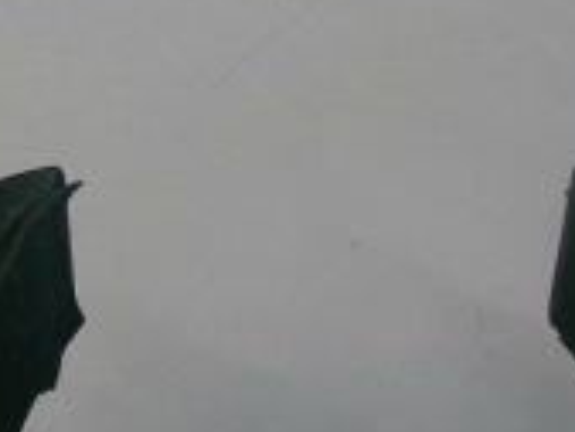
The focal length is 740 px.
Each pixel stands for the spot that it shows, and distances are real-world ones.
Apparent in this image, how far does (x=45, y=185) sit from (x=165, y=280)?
0.090 m

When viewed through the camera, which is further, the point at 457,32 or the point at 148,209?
the point at 457,32

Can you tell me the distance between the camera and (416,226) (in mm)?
183

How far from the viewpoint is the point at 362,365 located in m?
0.156

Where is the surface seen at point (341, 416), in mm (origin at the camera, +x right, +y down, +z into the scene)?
(11, 40, 148)

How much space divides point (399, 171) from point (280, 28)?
3.47 inches

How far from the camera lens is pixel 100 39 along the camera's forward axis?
27.0cm

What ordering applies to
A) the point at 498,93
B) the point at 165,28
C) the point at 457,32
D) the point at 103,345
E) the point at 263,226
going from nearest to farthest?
the point at 103,345
the point at 263,226
the point at 498,93
the point at 457,32
the point at 165,28

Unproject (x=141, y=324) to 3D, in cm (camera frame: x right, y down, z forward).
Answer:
(-3.4, 2.5, 17.0)

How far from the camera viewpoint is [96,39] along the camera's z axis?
0.271 m

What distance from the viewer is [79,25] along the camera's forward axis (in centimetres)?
28.2

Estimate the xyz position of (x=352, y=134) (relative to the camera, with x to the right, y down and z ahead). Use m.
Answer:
(0.018, -0.023, 0.213)

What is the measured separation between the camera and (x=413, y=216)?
7.32 inches

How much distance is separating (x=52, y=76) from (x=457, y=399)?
0.180 meters

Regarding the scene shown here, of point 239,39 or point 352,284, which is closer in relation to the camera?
point 352,284

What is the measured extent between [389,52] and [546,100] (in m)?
0.053

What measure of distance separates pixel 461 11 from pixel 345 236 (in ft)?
0.368

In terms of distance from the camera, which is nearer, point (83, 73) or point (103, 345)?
point (103, 345)

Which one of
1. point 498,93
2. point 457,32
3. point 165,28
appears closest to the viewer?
point 498,93

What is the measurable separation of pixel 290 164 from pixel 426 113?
0.141 feet

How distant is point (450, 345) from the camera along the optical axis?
0.157 m

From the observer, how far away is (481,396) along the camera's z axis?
148 millimetres

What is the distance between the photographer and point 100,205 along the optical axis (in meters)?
0.202
